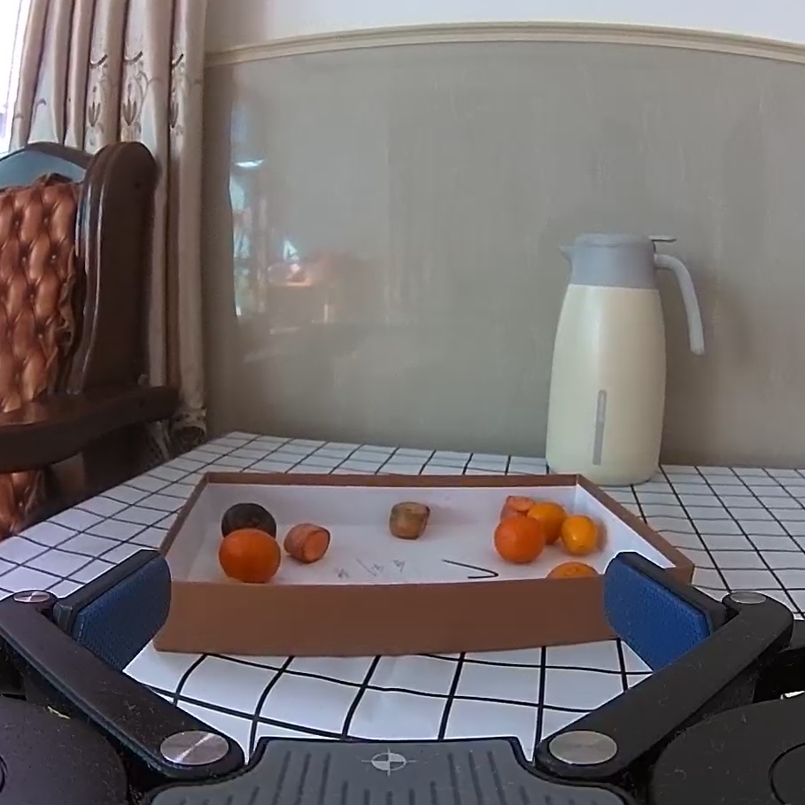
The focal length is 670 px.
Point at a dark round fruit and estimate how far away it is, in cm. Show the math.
Position in the image: (249, 511)
Edges: (221, 519), (275, 520)
Size in pixels = sqrt((275 - 221)^2 + (520 - 519)^2) = 54 px
True size ≈ 4.1 cm
Distance from the camera = focal length * true size / size in pixels = 670 * 4.1 / 54 = 50.9 cm
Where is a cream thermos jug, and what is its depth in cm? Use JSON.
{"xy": [608, 359], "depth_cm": 67.6}
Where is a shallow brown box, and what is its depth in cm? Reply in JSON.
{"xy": [441, 591], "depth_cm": 35.7}
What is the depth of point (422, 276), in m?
0.856
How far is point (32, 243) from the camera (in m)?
0.777
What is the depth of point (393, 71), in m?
0.822
